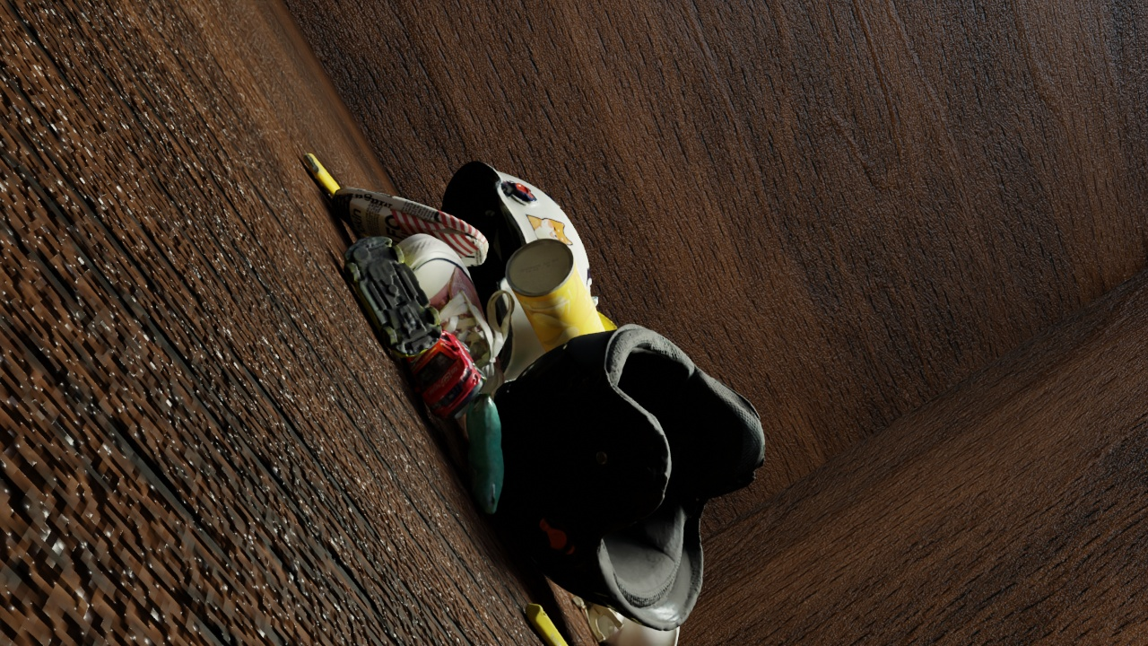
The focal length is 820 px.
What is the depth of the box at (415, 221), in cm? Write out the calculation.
Opposite edges: (331, 200), (488, 244)
Actual size ≈ 16.1 cm
Size in the image = √((488 - 331)² + (244 - 200)²) = 163 px
Depth = focal length · actual size / size in the image = 820 · 16.1 / 163 = 81.0 cm
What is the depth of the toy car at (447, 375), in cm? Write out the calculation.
Opposite edges: (469, 353), (422, 400)
Actual size ≈ 5.6 cm
Size in the image = √((469 - 422)² + (400 - 353)²) = 66 px
Depth = focal length · actual size / size in the image = 820 · 5.6 / 66 = 69.6 cm
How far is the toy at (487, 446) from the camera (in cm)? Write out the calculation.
Opposite edges: (481, 393), (490, 514)
Actual size ≈ 9.9 cm
Size in the image = √((490 - 481)² + (514 - 393)²) = 121 px
Depth = focal length · actual size / size in the image = 820 · 9.9 / 121 = 67.1 cm
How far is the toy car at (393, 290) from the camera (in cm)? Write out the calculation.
Opposite edges: (358, 239), (423, 351)
Actual size ≈ 10.5 cm
Size in the image = √((423 - 358)² + (351 - 239)²) = 129 px
Depth = focal length · actual size / size in the image = 820 · 10.5 / 129 = 66.7 cm
